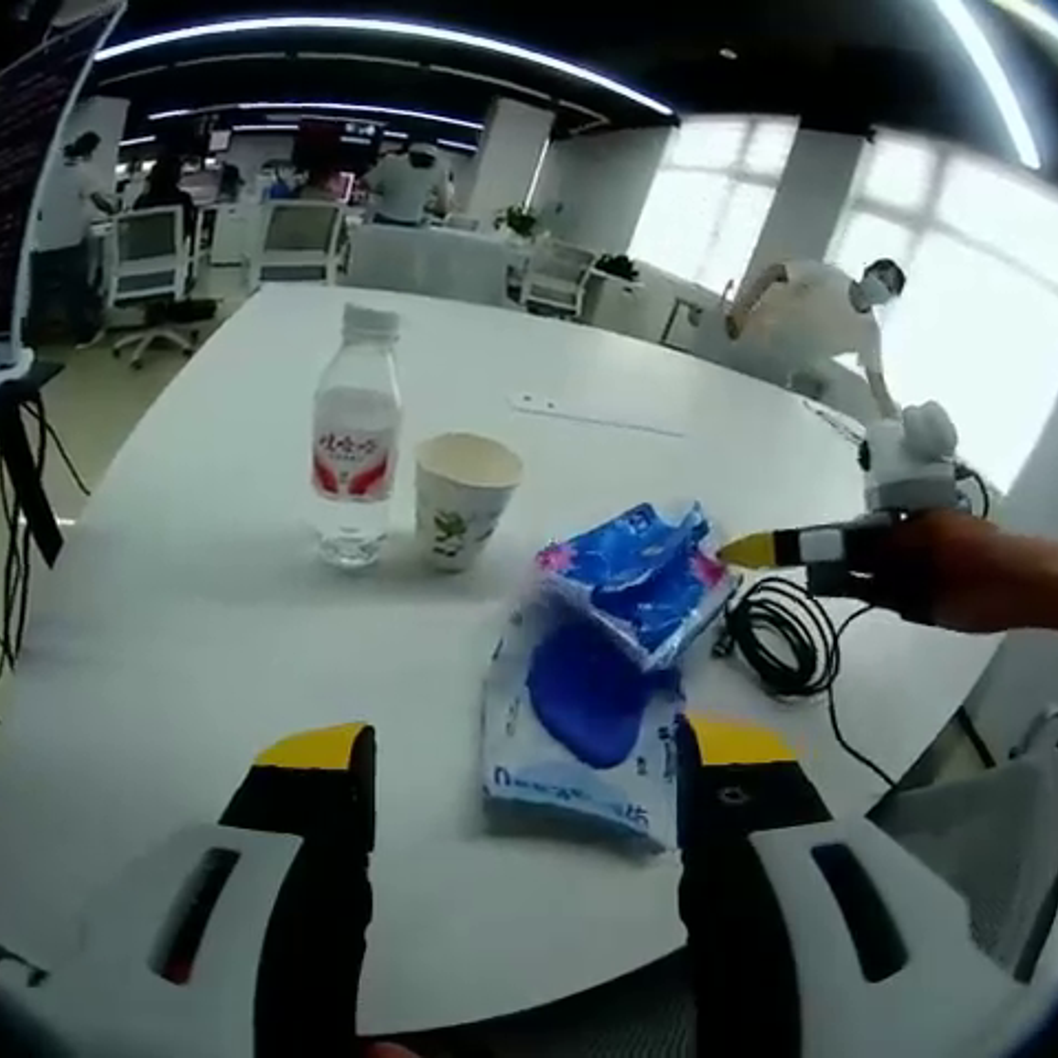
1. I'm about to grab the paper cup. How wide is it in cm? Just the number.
6.2
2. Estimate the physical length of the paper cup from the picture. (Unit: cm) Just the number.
9.4
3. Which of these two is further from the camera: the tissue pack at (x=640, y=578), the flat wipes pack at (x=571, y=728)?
tissue pack
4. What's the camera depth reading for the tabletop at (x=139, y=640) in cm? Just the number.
20.3
